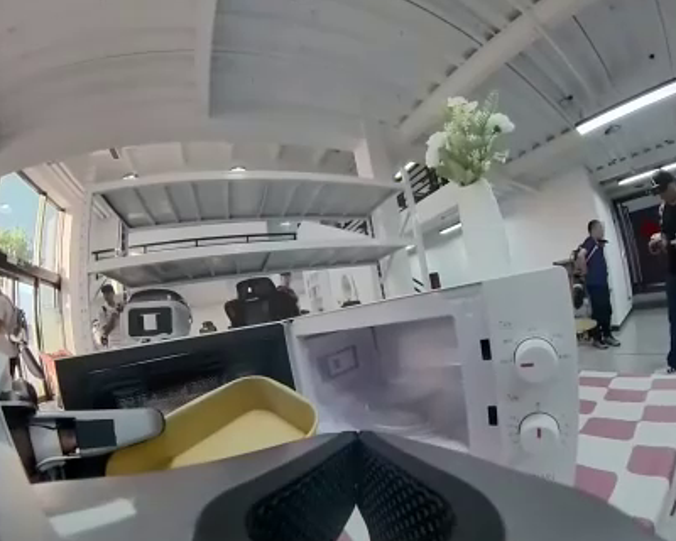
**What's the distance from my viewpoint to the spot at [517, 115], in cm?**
Around 226.2 centimeters.

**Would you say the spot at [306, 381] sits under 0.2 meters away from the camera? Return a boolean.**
False

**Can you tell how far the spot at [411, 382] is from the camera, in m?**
Around 0.563 meters.

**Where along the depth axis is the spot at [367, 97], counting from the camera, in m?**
Around 2.163 meters.

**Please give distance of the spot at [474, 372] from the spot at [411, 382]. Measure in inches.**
Around 14.1 inches.

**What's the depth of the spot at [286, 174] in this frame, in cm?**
Around 147.1 centimeters.

